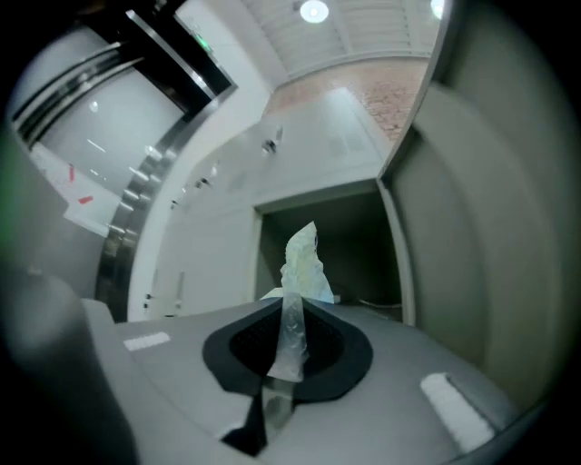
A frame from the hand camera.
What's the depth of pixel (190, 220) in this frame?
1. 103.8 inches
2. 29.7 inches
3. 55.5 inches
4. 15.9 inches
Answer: 4
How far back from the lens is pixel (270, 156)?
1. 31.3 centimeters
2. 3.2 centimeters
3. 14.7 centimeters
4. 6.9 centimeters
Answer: 1
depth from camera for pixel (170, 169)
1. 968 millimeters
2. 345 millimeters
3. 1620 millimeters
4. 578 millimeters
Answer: 4
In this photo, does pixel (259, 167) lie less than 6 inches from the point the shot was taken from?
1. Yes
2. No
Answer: 2
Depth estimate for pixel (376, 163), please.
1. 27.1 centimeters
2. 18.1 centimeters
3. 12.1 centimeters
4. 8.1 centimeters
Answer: 2
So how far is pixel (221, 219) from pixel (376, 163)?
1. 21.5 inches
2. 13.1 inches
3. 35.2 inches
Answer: 2
